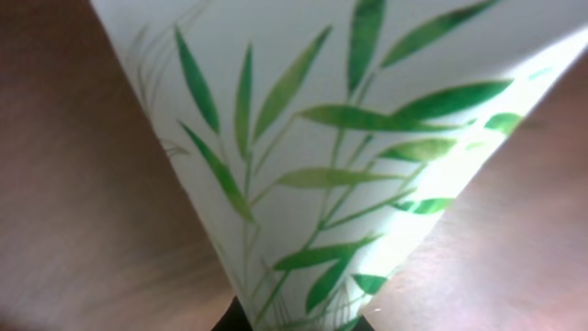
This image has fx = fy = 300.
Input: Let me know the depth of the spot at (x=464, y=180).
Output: 213 millimeters
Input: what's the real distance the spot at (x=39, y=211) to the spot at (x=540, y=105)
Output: 319 millimeters
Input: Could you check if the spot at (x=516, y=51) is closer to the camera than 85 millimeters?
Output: nope
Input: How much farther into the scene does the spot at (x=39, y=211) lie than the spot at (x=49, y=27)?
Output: 27 millimeters
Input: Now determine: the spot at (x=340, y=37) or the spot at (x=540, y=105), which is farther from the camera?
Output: the spot at (x=540, y=105)
